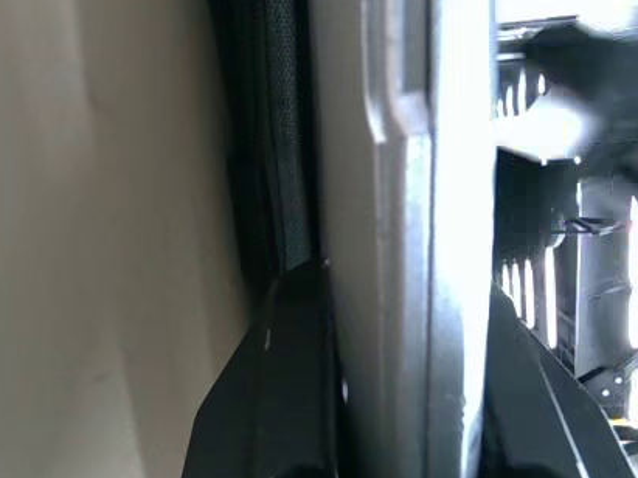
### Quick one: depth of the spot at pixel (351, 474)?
2.7 inches

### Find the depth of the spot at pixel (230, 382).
2.7 inches

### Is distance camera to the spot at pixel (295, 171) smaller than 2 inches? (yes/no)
no

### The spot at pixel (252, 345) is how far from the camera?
2.9 inches

